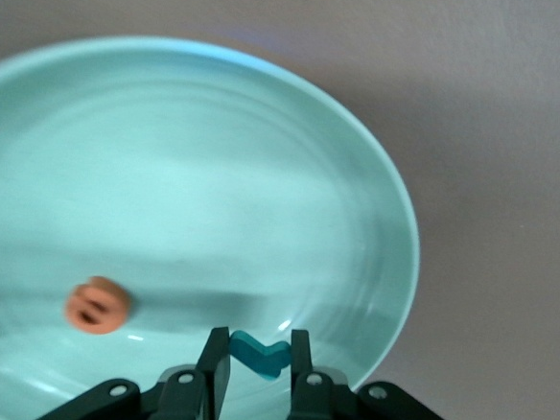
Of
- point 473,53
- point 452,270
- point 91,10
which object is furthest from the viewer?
point 452,270

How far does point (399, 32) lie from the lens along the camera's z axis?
138 mm

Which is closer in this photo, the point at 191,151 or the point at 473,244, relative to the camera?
the point at 191,151

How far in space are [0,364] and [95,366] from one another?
0.038m

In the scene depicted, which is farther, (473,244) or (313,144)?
(473,244)

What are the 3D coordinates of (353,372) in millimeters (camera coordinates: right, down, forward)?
(37, 82, 183)

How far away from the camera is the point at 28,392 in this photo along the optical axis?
172mm

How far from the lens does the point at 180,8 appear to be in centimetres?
12.5

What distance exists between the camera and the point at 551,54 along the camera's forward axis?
5.88 inches

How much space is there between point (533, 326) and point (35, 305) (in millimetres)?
271

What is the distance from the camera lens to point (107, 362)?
0.593 feet

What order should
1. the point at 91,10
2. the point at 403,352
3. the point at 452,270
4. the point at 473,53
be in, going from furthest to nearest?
1. the point at 403,352
2. the point at 452,270
3. the point at 473,53
4. the point at 91,10

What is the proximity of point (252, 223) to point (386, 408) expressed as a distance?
86 millimetres

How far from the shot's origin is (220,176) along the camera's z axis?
0.148m

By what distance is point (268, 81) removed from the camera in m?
0.122

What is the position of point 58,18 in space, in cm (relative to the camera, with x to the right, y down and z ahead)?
(-7.2, -6.2, 12.2)

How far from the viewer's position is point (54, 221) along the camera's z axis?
14.5 centimetres

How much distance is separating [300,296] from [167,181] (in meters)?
0.083

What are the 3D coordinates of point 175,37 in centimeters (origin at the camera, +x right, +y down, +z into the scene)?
(-3.6, -5.9, 12.9)

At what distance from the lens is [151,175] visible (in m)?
0.144

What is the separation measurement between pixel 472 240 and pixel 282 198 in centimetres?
10.3

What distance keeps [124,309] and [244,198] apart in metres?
0.074
